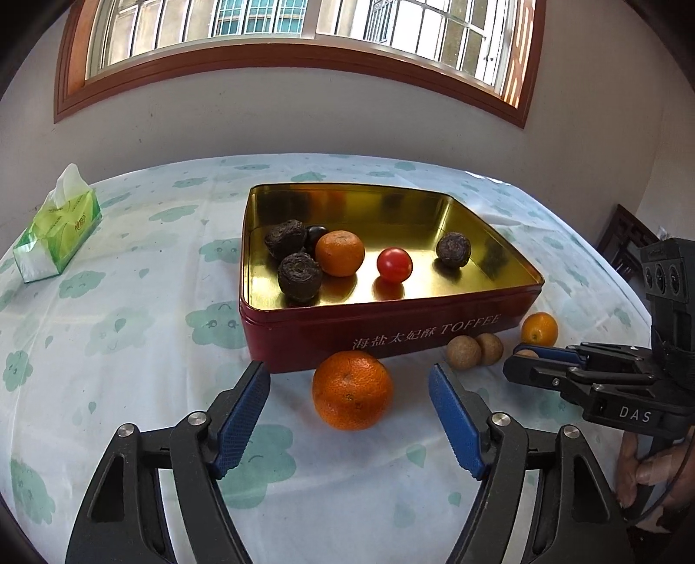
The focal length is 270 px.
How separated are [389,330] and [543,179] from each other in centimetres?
121.4

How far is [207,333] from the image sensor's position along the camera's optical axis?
0.533 feet

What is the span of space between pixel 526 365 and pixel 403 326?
0.086 meters

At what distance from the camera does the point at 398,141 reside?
0.664 metres

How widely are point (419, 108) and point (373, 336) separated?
737mm

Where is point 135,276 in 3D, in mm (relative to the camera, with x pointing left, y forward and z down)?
(197, 188, -17)

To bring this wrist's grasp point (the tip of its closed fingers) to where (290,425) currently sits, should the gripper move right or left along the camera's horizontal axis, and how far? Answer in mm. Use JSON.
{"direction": "left", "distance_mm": 31}

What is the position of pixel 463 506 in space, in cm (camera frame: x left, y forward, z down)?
(-6.1, 9.9, 11.4)

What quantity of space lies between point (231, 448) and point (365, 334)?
0.095 meters

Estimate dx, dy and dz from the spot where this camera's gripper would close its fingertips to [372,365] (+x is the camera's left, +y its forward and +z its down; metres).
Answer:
(-0.012, -0.004, 0.000)

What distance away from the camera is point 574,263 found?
36.6cm

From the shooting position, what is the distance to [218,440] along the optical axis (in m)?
0.063

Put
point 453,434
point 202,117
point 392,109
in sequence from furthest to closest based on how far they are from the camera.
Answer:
point 392,109
point 202,117
point 453,434

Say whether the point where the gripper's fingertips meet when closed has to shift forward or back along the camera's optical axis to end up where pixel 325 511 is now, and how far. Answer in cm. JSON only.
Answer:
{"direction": "back", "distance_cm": 3.5}

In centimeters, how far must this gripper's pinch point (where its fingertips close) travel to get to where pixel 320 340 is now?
2.0

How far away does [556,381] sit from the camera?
0.118 meters

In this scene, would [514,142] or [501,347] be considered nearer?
[501,347]

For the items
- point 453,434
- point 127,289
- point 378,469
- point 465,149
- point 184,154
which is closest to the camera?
point 453,434

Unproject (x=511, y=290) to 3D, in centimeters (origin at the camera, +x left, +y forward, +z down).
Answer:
(-11.6, 16.6, -0.2)

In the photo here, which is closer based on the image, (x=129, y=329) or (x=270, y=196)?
(x=129, y=329)

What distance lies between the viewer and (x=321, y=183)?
0.257m

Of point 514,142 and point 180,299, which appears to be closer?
point 180,299

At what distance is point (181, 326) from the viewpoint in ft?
0.532

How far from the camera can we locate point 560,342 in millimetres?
200

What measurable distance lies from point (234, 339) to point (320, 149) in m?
0.620

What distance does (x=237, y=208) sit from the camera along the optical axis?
302mm

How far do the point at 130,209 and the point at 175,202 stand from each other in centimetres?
8.1
